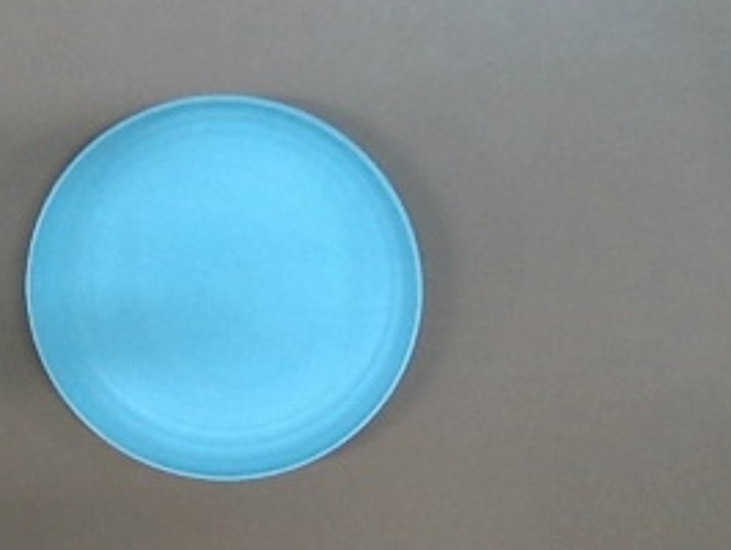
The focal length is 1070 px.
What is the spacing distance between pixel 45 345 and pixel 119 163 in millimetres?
101

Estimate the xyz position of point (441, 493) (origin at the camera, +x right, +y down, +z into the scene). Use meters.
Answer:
(0.039, 0.116, 0.580)

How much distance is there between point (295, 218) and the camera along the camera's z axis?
0.539 meters

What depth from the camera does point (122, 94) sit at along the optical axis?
1.716 feet

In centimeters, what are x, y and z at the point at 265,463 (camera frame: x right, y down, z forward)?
(-5.3, 9.7, 55.4)

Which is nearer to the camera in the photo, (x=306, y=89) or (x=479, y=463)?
(x=306, y=89)

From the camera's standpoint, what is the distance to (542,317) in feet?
1.844

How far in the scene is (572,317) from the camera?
56.3 centimetres

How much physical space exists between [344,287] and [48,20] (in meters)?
0.201

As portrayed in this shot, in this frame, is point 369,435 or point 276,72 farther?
point 369,435

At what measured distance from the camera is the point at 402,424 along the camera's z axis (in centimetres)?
57.0

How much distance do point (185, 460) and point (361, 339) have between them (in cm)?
11.1

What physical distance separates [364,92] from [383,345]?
0.129 meters

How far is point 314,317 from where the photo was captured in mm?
550

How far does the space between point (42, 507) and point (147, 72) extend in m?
0.241

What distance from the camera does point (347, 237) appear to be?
1.778 feet

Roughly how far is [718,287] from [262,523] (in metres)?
0.268

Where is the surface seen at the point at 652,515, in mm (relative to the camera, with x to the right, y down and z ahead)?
(151, 127, 590)

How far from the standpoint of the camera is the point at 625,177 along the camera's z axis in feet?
1.798

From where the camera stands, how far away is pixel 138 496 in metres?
0.569

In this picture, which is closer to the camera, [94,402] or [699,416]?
[94,402]
